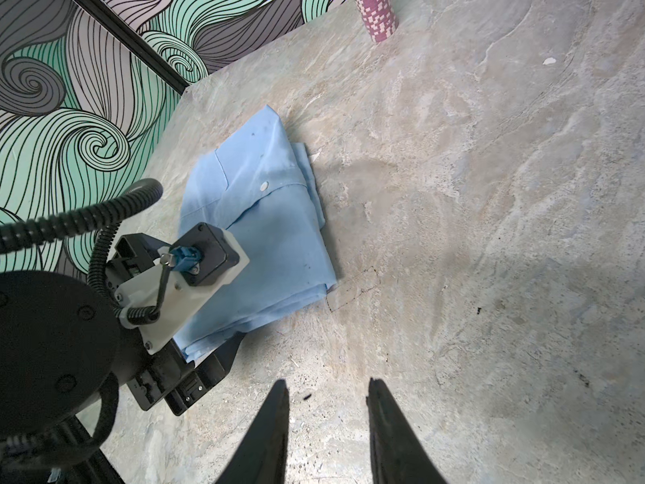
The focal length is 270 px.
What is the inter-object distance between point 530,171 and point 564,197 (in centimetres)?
3.0

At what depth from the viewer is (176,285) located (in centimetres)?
19.1

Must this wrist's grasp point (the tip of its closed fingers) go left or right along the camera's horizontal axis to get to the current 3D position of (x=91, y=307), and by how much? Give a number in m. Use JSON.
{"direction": "left", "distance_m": 0.103}

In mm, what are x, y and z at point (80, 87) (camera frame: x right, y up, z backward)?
(-558, 332, -628)

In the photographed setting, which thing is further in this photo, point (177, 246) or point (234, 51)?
point (234, 51)

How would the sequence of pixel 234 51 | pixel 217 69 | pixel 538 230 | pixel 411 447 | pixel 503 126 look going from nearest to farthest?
1. pixel 411 447
2. pixel 538 230
3. pixel 503 126
4. pixel 234 51
5. pixel 217 69

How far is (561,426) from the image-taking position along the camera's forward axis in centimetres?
14.9

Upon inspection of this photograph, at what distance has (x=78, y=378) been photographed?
0.109 meters

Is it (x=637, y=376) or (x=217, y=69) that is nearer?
(x=637, y=376)

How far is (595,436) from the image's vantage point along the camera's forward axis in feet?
0.463

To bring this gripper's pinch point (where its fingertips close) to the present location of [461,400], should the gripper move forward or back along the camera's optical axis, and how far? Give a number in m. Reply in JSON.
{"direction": "forward", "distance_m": 0.082}

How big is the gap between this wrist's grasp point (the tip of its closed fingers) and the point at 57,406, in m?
0.098

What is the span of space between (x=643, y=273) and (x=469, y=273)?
0.090m

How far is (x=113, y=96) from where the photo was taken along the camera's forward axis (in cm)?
67.8

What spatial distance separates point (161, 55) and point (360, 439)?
923mm

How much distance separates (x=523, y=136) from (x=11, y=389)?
32.4 cm

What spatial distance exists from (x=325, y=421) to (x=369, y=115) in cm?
30.2

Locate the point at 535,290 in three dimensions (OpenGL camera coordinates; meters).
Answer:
(0.140, -0.030, -0.177)

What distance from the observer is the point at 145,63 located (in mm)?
726

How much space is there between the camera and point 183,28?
2.080ft

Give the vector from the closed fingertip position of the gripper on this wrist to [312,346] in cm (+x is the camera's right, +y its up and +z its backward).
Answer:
(-0.9, -4.0, -15.6)

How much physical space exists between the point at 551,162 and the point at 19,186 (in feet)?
2.867

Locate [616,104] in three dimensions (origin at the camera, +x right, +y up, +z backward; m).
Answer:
(0.212, 0.093, -0.191)

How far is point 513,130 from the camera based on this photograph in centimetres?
22.4

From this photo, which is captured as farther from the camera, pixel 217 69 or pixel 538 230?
pixel 217 69

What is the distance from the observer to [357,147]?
315 mm

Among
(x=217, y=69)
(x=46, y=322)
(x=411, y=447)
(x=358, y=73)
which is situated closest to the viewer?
(x=411, y=447)
